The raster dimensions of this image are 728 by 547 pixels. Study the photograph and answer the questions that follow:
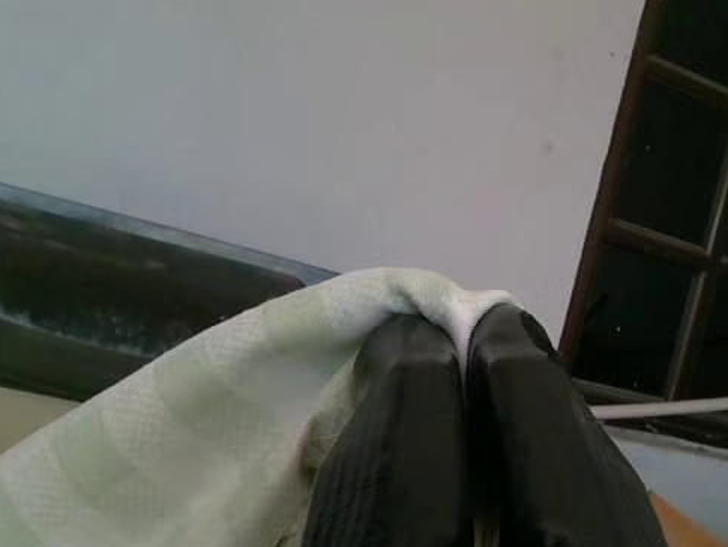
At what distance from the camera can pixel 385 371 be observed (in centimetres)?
7.3

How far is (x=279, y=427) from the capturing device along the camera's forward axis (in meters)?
0.096

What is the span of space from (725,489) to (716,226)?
0.408 metres

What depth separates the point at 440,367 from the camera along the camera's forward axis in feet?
0.235

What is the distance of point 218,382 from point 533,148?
791 millimetres

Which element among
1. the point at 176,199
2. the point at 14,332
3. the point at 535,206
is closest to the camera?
the point at 14,332

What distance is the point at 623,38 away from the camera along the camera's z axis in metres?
0.836

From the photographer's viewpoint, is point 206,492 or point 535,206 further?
point 535,206

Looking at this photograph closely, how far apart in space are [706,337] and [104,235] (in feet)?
2.758

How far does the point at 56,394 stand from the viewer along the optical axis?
51.4 centimetres

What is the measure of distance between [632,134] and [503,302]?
0.876 meters

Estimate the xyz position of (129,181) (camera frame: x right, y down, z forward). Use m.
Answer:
(-0.246, -0.097, 0.660)

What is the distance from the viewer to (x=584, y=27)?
828 millimetres

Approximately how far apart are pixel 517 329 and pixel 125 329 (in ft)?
1.712

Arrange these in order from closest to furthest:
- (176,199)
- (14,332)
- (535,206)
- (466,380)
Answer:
(466,380) → (14,332) → (176,199) → (535,206)

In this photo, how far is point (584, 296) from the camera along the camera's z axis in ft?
2.787

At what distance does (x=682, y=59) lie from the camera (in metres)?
0.872

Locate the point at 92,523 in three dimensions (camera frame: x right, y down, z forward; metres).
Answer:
(-0.043, 0.040, 0.099)

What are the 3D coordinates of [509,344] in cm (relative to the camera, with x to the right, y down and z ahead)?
(1.9, 0.9, 7.7)

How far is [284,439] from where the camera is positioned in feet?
0.314

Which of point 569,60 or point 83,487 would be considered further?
point 569,60

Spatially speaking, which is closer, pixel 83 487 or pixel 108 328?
pixel 83 487
